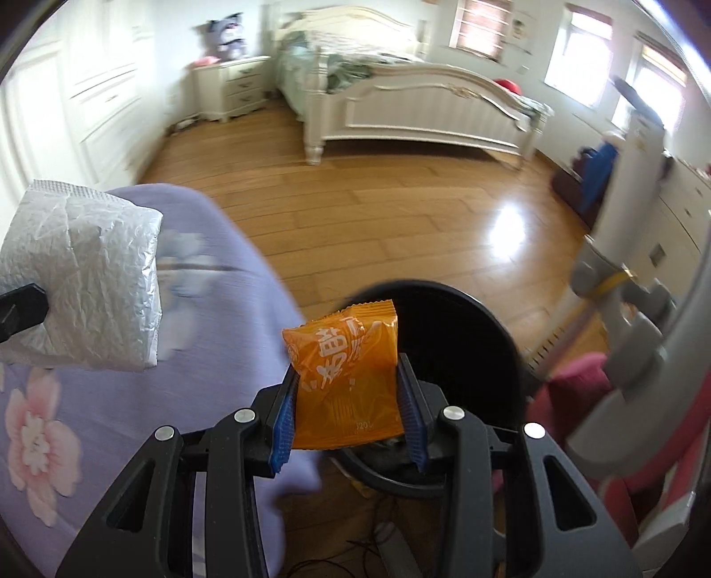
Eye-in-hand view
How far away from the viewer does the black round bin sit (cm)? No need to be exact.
37cm

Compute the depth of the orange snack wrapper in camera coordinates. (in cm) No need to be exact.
10cm

